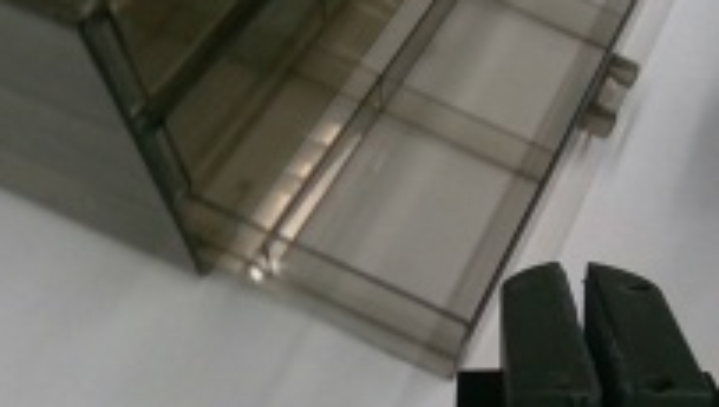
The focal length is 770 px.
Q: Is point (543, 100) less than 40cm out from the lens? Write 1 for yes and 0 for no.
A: 1
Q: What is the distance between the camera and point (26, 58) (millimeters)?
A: 183mm
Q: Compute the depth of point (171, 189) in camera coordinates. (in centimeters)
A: 21.2cm
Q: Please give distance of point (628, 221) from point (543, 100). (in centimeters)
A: 5.7cm
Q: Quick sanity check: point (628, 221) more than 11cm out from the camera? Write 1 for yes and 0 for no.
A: 1
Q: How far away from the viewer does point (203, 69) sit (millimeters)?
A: 205mm
